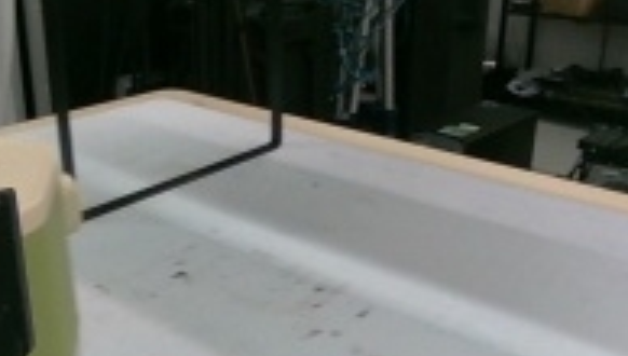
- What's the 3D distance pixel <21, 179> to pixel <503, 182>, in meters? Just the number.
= 0.407
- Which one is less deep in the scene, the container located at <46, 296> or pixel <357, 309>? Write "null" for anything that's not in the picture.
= container located at <46, 296>
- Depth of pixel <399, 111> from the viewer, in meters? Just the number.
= 2.674
